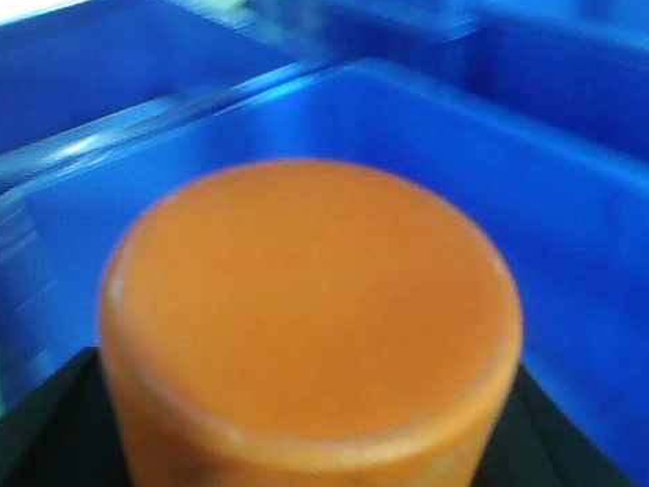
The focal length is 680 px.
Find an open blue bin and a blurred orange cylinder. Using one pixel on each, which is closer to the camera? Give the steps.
Open blue bin: at (602, 253), depth ≈ 41.7 cm
Blurred orange cylinder: at (307, 308), depth ≈ 7.6 cm
Compare the depths: 7.6 < 41.7
Closer: blurred orange cylinder
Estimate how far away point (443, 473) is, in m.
0.071
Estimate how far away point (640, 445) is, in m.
0.413
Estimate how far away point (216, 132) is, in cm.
56.7
